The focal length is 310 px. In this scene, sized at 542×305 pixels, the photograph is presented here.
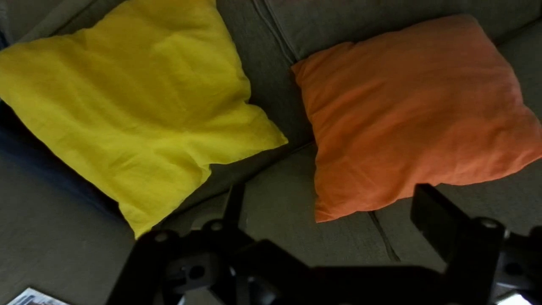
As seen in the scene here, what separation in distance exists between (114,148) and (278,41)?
39.9 centimetres

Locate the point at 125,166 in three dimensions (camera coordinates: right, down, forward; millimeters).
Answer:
(-278, 23, 590)

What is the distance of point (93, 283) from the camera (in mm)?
713

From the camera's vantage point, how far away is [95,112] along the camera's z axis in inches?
21.21

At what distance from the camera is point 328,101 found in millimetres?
625

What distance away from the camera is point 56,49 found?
0.543 m

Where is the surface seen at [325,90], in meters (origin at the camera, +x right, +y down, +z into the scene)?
(0.108, -0.130, 0.633)

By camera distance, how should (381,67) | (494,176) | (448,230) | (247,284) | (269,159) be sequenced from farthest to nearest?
(269,159) > (381,67) > (494,176) > (448,230) > (247,284)

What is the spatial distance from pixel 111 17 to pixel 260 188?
1.601 ft

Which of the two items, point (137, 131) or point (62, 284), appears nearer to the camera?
point (137, 131)

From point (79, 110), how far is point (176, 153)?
17.8 cm

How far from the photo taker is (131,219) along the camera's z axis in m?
0.644

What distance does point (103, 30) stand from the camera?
0.548 m

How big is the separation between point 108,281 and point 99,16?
1.930 ft

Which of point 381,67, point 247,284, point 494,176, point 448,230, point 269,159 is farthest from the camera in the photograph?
point 269,159

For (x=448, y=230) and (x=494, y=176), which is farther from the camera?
(x=494, y=176)

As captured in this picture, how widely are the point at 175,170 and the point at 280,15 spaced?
1.263 feet

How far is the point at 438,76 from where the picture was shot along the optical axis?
1.768 feet

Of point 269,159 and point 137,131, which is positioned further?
point 269,159

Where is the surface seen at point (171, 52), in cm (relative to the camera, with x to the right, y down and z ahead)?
(-17.5, -17.7, 54.0)

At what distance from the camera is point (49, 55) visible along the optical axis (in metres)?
0.540

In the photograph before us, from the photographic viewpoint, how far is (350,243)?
0.660 meters

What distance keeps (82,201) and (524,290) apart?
793mm
